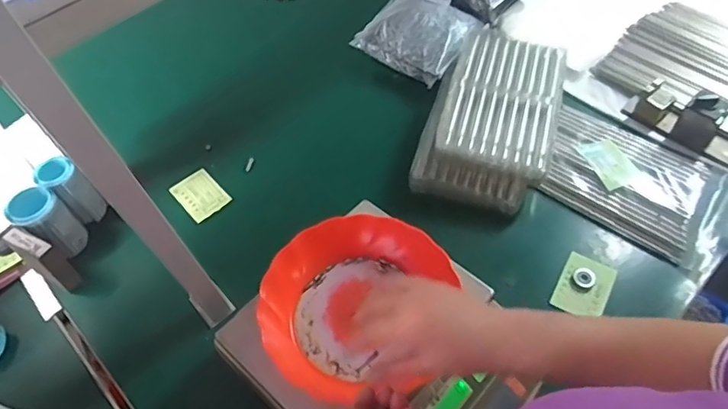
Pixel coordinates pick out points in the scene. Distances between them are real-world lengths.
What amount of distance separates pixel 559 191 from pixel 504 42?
0.897 feet

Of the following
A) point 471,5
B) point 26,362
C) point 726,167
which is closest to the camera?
point 26,362

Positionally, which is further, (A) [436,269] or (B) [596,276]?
(B) [596,276]

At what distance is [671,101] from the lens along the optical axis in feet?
2.751

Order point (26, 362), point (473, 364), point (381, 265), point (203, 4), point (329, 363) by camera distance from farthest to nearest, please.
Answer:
point (203, 4)
point (26, 362)
point (381, 265)
point (329, 363)
point (473, 364)

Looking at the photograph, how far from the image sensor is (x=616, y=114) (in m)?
0.882

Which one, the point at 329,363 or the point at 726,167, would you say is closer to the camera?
the point at 329,363

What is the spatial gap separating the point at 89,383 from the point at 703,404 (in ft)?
2.222

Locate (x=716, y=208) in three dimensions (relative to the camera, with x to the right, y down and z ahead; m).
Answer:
(0.513, 0.006, 0.766)

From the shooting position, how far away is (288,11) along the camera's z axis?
3.696ft

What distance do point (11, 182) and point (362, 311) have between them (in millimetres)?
720

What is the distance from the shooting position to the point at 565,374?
402 millimetres

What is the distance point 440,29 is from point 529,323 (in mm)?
664

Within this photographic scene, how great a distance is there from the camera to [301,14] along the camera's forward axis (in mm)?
1122

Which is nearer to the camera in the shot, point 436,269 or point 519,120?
point 436,269

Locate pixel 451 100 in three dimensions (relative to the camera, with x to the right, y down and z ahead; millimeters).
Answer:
(136, -162, 818)

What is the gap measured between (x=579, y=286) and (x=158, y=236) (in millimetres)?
540

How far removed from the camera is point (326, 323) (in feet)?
1.924

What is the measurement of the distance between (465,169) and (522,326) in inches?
15.57

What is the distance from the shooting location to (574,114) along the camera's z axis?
2.879 ft

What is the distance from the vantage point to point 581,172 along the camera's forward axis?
0.797 m

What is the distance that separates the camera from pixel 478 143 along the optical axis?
2.529ft

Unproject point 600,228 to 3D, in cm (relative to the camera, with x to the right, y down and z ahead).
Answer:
(34.8, 3.5, 77.5)
